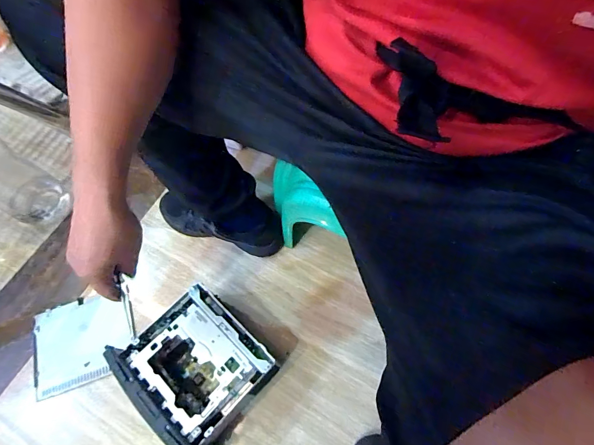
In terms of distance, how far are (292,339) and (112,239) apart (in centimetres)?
37.0

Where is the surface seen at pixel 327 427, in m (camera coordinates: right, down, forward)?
(0.050, 0.335, 0.564)

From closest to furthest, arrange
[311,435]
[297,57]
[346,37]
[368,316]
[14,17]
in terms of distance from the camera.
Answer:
[346,37]
[297,57]
[14,17]
[311,435]
[368,316]

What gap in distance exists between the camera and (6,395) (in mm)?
603

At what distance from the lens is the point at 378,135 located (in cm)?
31.2

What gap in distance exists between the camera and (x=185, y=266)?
0.691m

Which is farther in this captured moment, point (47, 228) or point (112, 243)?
point (47, 228)

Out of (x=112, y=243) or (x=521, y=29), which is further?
(x=112, y=243)

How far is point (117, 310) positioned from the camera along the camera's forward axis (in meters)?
0.666

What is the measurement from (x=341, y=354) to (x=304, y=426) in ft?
0.422

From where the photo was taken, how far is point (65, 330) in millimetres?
649

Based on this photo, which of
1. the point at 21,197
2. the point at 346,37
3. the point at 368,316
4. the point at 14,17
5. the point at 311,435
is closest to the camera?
the point at 346,37

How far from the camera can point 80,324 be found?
2.142ft

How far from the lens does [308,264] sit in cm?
68.1

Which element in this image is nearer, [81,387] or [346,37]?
[346,37]

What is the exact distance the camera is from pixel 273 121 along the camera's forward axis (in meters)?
0.357

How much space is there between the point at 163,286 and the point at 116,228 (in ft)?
1.097

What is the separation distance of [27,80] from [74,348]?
62.3 cm

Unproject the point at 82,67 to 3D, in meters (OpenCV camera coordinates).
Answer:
(-0.198, -0.143, 0.328)

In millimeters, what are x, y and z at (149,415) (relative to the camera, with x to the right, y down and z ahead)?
(-199, 261, 471)

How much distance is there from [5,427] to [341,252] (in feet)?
2.126

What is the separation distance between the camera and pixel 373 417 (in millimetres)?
559

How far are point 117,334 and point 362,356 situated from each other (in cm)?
44.7
